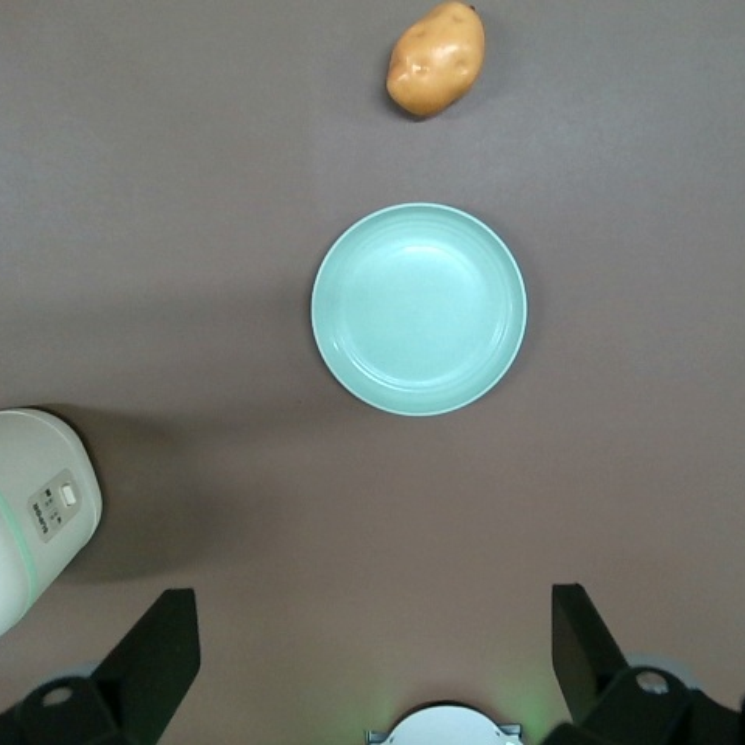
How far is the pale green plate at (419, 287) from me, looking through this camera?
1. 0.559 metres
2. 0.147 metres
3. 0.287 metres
1.
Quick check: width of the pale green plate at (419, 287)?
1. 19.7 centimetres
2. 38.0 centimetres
1.
